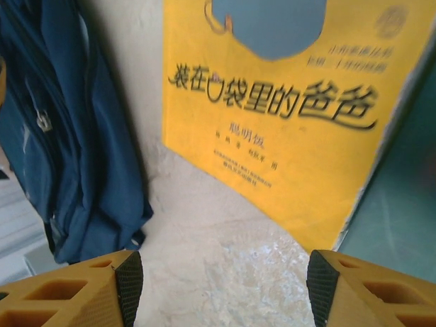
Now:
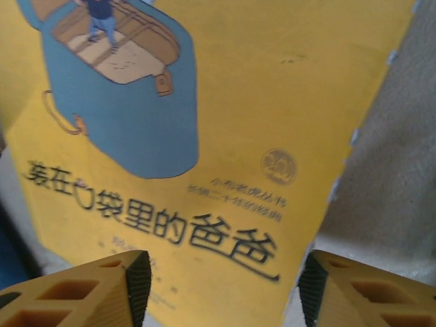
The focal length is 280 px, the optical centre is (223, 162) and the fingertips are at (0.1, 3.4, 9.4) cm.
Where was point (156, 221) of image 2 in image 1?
[272, 99]
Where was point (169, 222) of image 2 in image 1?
[283, 98]
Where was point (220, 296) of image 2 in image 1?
[316, 162]
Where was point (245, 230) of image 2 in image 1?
[350, 90]
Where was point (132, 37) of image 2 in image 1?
out of view
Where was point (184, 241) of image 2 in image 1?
[294, 113]
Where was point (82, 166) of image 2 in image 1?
[220, 61]
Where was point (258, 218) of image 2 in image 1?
[364, 74]
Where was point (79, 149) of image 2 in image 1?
[222, 46]
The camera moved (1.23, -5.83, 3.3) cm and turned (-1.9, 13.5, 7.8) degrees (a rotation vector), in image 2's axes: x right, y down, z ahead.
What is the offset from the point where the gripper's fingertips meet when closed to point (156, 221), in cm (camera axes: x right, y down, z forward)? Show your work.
Same point in image 1: (272, 99)
Lens distortion: small
Corrected for the turn = (272, 99) rotated by (1.9, -13.5, -7.8) degrees = (196, 88)
Disparity in y = 88 − 221 = -133 px
Pixels from centre = 88 − 162 = -74 px
Depth = (focal length × move down − pixels from centre × move ahead) ÷ disparity = (280 × (-5.83) − (-74) × 3.3) ÷ (-133) = (-1632.4 − (-244.2)) ÷ (-133) = -1388.2 ÷ (-133) = 10.4 cm
Right of the camera = (x − centre x) × depth ÷ focal length = (156 − 223) × 10.4 ÷ 280 = -2.5 cm
Down from the camera = (y − centre y) × depth ÷ focal length = (221 − 162) × 10.4 ÷ 280 = 2.2 cm
From the fingertips = (right, down, depth) − fingertips = (-2.5, 2.2, 10.4) − (0.1, 3.4, 9.4) = (-2.6, -1.2, 1.0) cm
Between the fingers? maybe
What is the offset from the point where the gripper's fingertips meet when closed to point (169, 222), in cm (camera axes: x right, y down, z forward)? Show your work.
Same point in image 1: (283, 98)
Lens distortion: small
Corrected for the turn = (283, 98) rotated by (1.9, -13.5, -7.8) degrees = (207, 86)
Disparity in y = 86 − 222 = -136 px
Pixels from centre = 86 − 162 = -76 px
Depth = (focal length × move down − pixels from centre × move ahead) ÷ disparity = (280 × (-5.83) − (-76) × 3.3) ÷ (-136) = (-1632.4 − (-250.8)) ÷ (-136) = -1381.6 ÷ (-136) = 10.2 cm
Right of the camera = (x − centre x) × depth ÷ focal length = (169 − 223) × 10.2 ÷ 280 = -2.0 cm
Down from the camera = (y − centre y) × depth ÷ focal length = (222 − 162) × 10.2 ÷ 280 = 2.2 cm
From the fingertips = (right, down, depth) − fingertips = (-2.0, 2.2, 10.2) − (0.1, 3.4, 9.4) = (-2.1, -1.2, 0.8) cm
Between the fingers? maybe
